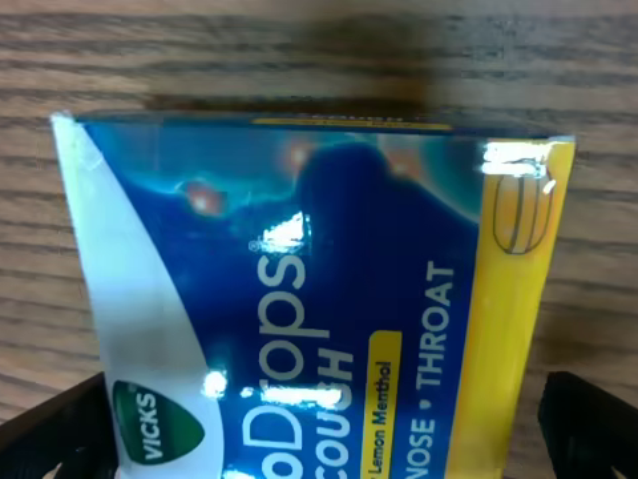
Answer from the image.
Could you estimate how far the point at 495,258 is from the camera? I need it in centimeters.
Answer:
The point at 495,258 sits about 6.2 centimeters away.
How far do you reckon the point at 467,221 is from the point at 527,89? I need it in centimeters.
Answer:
It comes to 4.4 centimeters.
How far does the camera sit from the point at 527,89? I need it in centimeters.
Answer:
It's about 8.6 centimeters away.
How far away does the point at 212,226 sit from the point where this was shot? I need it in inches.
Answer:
2.5 inches.
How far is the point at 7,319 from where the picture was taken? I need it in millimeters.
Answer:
About 120 millimeters from the camera.
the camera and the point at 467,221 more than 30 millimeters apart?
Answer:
yep
